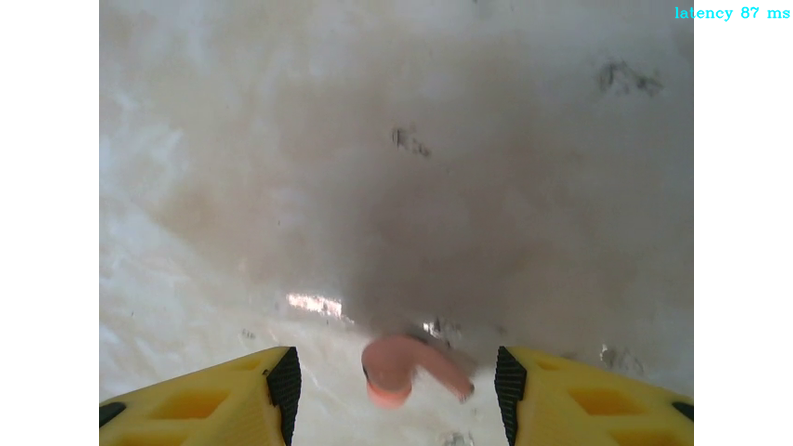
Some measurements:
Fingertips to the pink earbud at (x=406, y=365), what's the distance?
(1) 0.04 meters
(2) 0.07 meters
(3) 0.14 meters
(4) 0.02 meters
4
